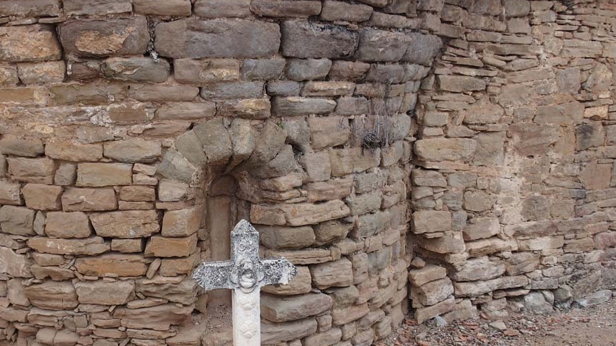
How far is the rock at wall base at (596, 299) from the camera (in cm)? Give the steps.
Opposite edges: (576, 304), (612, 292)
Actual size ≈ 41.0 cm
Apparent size = √((612 - 576)² + (304 - 292)²) = 38 px
Focal length ≈ 580 px
Distance = focal length · actual size / apparent size = 580 · 41.0 / 38 = 625.8 cm
